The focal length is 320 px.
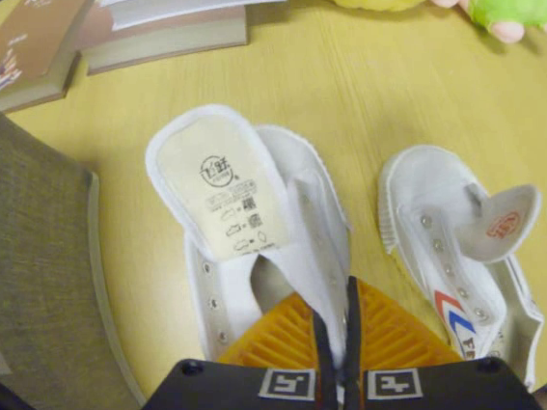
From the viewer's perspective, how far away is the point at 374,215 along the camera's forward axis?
0.776 ft

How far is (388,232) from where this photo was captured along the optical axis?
0.208m

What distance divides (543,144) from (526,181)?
2.69 inches

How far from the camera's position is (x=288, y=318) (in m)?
0.117

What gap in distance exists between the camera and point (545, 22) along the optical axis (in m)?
0.216

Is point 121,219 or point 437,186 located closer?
point 437,186

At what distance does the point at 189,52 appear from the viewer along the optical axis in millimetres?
264

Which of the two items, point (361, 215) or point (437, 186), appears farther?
point (361, 215)

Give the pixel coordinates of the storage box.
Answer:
(9, 240)

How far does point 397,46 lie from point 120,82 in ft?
0.947

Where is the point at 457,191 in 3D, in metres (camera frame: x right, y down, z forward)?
(0.121, -0.008, 0.184)

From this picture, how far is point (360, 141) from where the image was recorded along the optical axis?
0.253m

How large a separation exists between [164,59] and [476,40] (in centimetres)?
37.0

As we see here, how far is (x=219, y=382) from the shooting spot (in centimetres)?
7.2

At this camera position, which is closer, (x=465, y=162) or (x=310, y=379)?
(x=310, y=379)

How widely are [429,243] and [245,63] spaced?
0.777ft

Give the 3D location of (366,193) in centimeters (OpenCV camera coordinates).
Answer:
(7.2, -1.0, 24.1)

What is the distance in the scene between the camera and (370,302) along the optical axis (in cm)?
12.3
